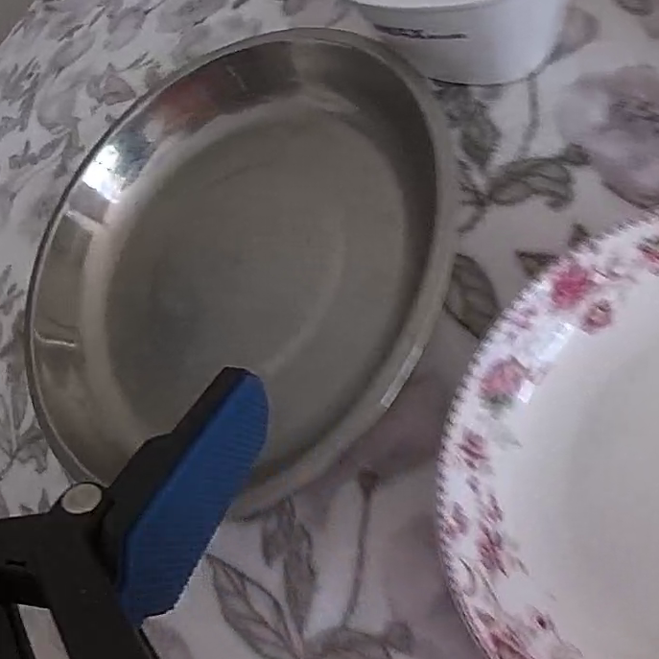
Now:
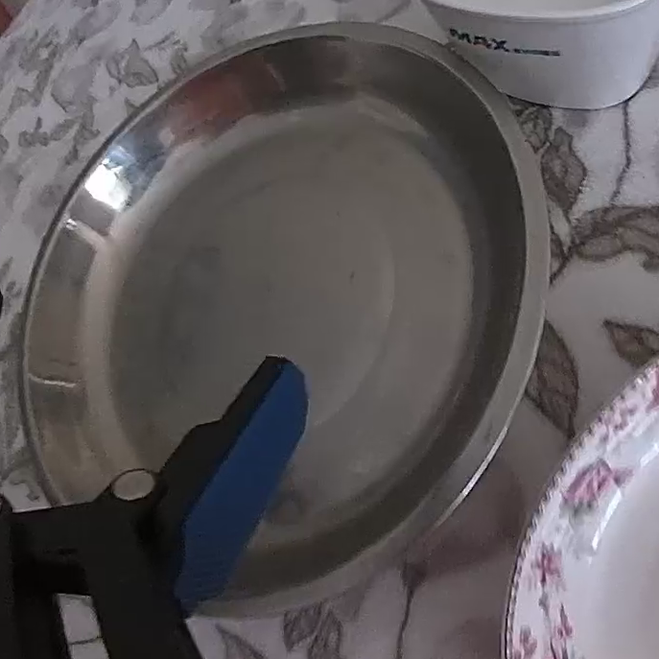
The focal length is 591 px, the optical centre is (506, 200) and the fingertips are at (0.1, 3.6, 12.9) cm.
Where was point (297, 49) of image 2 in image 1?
[254, 55]
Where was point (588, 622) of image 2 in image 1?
[517, 507]
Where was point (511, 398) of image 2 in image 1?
[428, 315]
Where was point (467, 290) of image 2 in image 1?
[402, 241]
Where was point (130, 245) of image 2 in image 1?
[122, 230]
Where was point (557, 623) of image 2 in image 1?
[488, 505]
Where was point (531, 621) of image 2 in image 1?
[462, 498]
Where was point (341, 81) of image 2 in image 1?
[294, 78]
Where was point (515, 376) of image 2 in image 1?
[430, 297]
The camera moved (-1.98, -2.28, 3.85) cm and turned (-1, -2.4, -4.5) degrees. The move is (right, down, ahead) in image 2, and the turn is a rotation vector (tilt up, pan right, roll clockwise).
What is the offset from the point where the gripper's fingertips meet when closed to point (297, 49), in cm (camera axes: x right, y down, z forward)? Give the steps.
In image 1: (254, 55)
Lens distortion: too large to triangulate
Depth by eye ≈ 24.6 cm
Right of the camera ≈ -9.3 cm
Down from the camera ≈ -6.8 cm
From the fingertips = (right, down, depth) - fingertips = (-9.3, -6.8, 24.6) - (0.1, 3.6, 12.9) = (-9.4, -10.4, 11.7) cm
If I closed now, would that point be between the fingertips? no
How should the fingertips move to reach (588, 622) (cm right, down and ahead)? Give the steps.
In image 1: (517, 507)
Lens distortion: too large to triangulate
Depth by eye ≈ 13.1 cm
Right of the camera ≈ 2.2 cm
Down from the camera ≈ 11.6 cm
From the fingertips = (right, down, depth) - fingertips = (2.2, 11.6, 13.1) - (0.1, 3.6, 12.9) = (2.1, 8.0, 0.2) cm
If I closed now, would that point be between the fingertips? no
